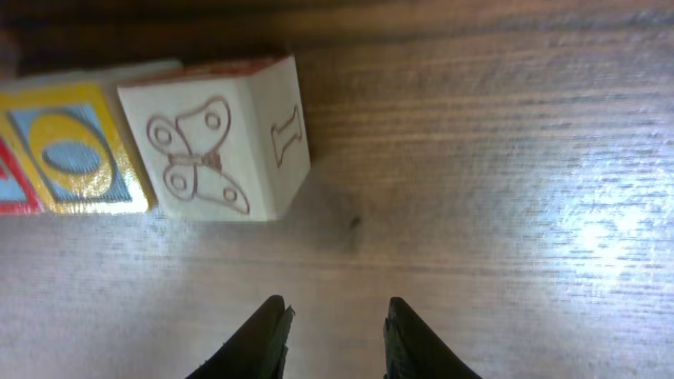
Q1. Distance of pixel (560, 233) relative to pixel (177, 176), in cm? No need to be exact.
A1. Pixel (560, 233) lies at a distance from pixel (177, 176) of about 10 cm.

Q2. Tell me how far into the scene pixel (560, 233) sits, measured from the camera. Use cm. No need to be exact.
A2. Pixel (560, 233) sits 10 cm from the camera.

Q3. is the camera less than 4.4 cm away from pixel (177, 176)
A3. no

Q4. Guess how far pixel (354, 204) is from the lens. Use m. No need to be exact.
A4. Measured from the camera, pixel (354, 204) is 0.10 m away.

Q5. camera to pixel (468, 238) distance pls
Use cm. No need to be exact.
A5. In this image, the depth of pixel (468, 238) is roughly 10 cm.

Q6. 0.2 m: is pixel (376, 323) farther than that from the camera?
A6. no

